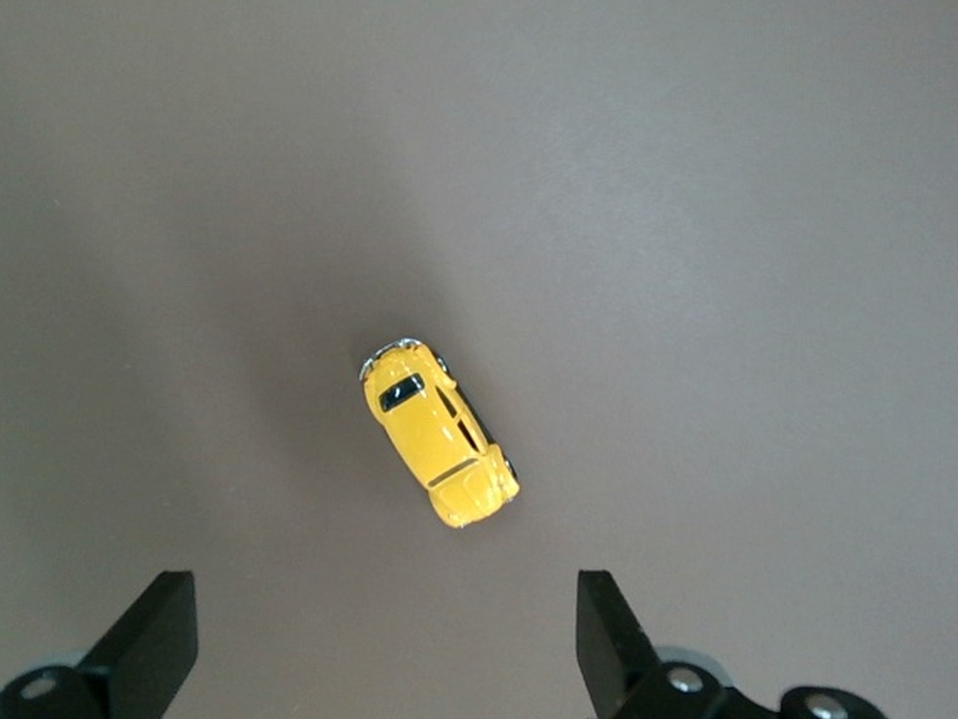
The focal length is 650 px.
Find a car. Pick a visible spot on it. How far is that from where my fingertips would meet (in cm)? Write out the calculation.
Where the fingertips would meet: pixel (387, 583), depth ≈ 16.4 cm
Car: pixel (440, 433), depth ≈ 33.1 cm
Forward = object depth - fingertip depth = 33.1 - 16.4 = 16.7 cm
Right of the fingertips ≈ 1.7 cm
Down from the fingertips ≈ -1.4 cm
Distance = sqrt(forward^2 + right^2 + down^2) = sqrt(16.7^2 + 1.7^2 + (-1.4)^2) = 16.8 cm
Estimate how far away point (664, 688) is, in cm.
10.1
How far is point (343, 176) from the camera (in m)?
0.349
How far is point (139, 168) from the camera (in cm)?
35.8
